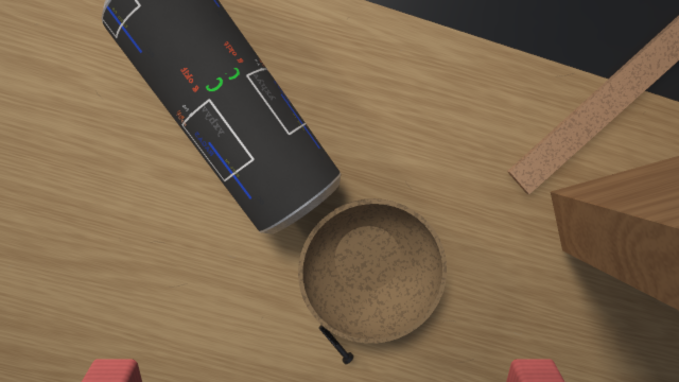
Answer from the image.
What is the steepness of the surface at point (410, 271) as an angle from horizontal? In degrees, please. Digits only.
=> 42
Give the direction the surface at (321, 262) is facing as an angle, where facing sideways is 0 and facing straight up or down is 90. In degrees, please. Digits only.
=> 45
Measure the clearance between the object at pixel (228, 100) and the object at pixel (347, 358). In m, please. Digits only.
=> 0.070
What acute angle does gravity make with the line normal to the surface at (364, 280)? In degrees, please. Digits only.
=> 0
